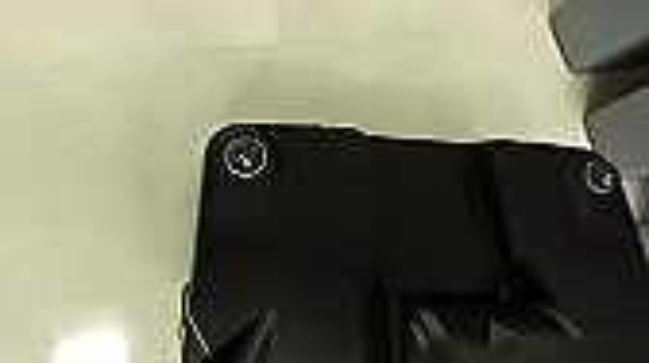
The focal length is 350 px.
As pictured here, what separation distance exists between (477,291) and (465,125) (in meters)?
0.515

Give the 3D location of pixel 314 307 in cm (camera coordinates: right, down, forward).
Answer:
(-1.1, 14.8, 41.4)

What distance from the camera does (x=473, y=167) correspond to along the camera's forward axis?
55.6 cm

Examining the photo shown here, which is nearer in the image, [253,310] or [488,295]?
[253,310]

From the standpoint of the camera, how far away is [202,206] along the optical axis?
0.434m

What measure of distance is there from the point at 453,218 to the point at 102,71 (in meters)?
0.749

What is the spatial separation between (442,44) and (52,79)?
0.899 m

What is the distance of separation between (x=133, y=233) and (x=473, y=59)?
0.904 metres

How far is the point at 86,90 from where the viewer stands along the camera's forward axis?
2.374 ft

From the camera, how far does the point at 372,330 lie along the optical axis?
406 mm

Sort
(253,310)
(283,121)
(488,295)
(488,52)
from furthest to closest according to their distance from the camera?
(488,52)
(283,121)
(488,295)
(253,310)

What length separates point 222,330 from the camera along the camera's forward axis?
0.399 m

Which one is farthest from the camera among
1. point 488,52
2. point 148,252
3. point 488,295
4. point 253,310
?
point 488,52

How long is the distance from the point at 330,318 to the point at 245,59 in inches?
24.10

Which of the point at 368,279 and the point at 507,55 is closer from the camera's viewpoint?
the point at 368,279

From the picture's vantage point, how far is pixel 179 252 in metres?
0.684

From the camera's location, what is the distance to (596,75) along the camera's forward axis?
994 mm

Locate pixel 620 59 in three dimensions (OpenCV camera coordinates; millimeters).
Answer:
(782, -322, 926)

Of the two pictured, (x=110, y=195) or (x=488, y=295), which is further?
(x=110, y=195)

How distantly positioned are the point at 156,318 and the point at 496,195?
0.628 meters

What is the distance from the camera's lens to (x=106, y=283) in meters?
0.655

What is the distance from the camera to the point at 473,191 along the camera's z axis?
54.3 cm

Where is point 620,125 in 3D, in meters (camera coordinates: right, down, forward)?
(0.739, -0.140, 0.876)
